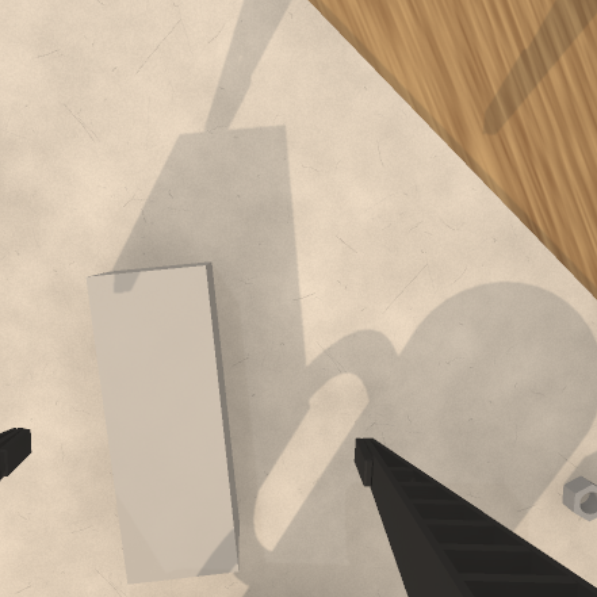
The gripper is lined up with the nut once it moves 18.0 cm right and 6.2 cm down.
The approach depth from the fingertips to the block located at 167,420 is about 3.0 cm.
On the wrist cam picture, pixel 99,77 is away from where the fingers aim, vertically, by 13.2 cm up.
The fingertips would draw even with the nut after a forward move of 6.7 cm.
The approach-axis offset between the TCP and pixel 332,42 is 7.3 cm.
Along the gripper's pointing direction, pixel 99,77 lies ahead of the fingertips by 6.9 cm.
